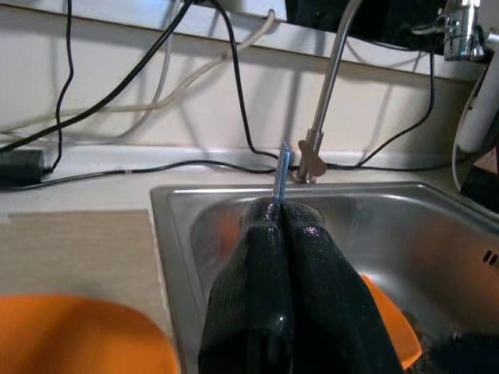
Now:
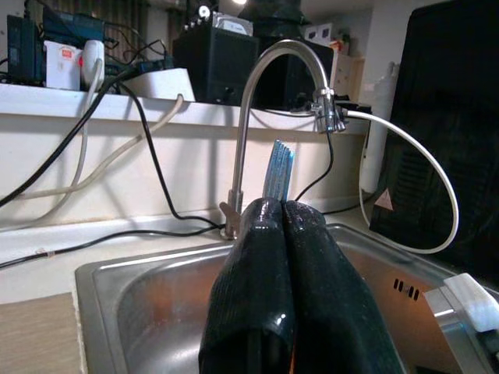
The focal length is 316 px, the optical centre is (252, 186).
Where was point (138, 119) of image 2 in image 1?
[223, 37]
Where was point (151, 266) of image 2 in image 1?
[222, 197]
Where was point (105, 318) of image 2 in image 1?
[179, 239]
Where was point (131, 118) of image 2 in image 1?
[215, 35]
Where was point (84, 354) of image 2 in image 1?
[160, 268]
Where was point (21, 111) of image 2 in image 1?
[108, 18]
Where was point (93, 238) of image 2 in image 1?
[168, 163]
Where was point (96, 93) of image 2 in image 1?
[182, 3]
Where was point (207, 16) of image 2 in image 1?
out of view
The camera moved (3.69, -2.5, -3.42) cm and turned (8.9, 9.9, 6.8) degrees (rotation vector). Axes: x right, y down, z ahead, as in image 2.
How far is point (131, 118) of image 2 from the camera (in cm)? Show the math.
In image 1: (215, 35)
Lens distortion: small
Corrected for the turn = (215, 35) rotated by (-8.9, -9.9, -6.8) degrees = (147, 95)
Disparity in y = 95 - 118 = -23 px
Pixels from centre = 95 - 186 = -91 px
Depth = (focal length * move down - pixels from centre * move ahead) / disparity = (316 * (-2.5) - (-91) * (-3.42)) / (-23) = (-790 - 311.22) / (-23) = -1101.22 / (-23) = 47.9 cm
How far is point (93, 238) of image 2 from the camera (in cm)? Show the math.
In image 1: (168, 163)
Lens distortion: small
Corrected for the turn = (168, 163) rotated by (-8.9, -9.9, -6.8) degrees = (106, 227)
Disparity in x = 106 - 93 = 13 px
Pixels from centre = 106 - 252 = -146 px
Depth = (focal length * move right - pixels from centre * move ahead) / disparity = (316 * 3.69 - (-146) * (-3.42)) / 13 = (1166.04 - 499.32) / 13 = 666.72 / 13 = 51.3 cm
